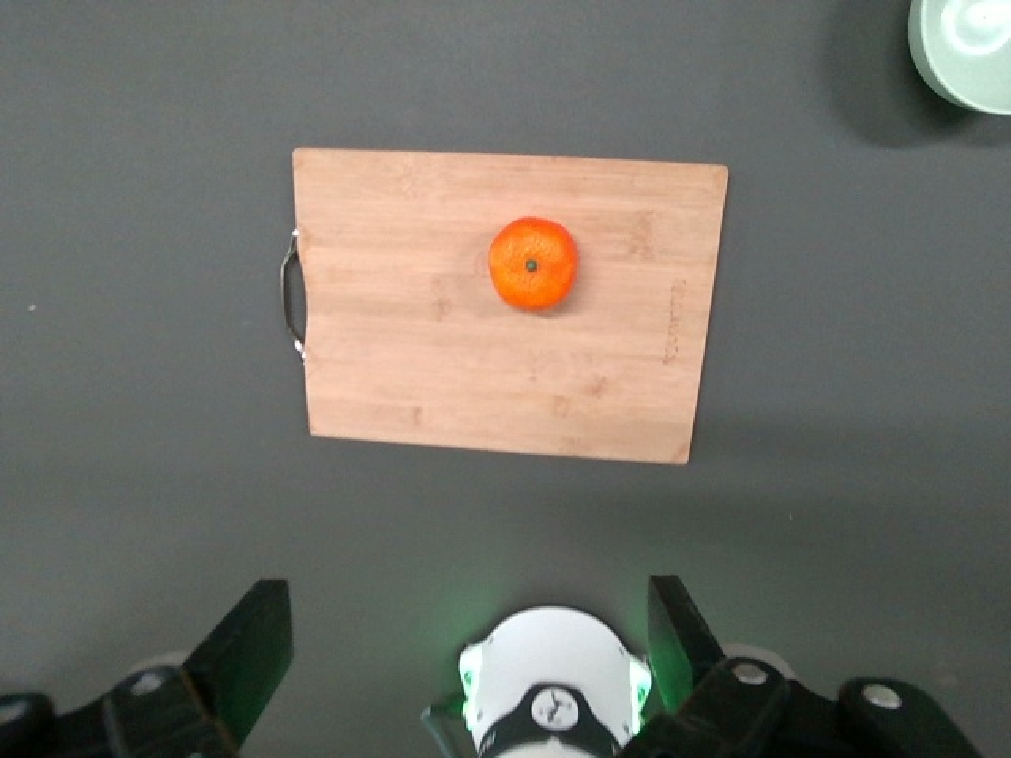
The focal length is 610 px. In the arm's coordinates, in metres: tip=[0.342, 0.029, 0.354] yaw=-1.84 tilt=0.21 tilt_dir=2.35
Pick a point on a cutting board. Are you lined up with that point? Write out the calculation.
Cutting board: pixel (458, 363)
Spot straight below the gripper: (543, 346)
Offset right in the image ~ -0.070 m
Offset up in the image ~ -0.015 m
Image right, in the arm's axes = (cos(yaw), sin(yaw)) = (cos(-1.84), sin(-1.84)) = (-0.266, -0.964)
Image up, in the arm's axes = (-sin(yaw), cos(yaw)) = (0.964, -0.266)
Move = offset right * image right + offset up * image up = -0.070 * (-0.266, -0.964) + (-0.015) * (0.964, -0.266) = (0.004, 0.071) m
New position = tip + move = (0.342, 0.029) + (0.004, 0.071) = (0.346, 0.100) m
Length of the move = sqrt(0.004**2 + 0.071**2) = 0.071 m
Lined up (within 0.02 m)? 0.071 >= 0.02, so no
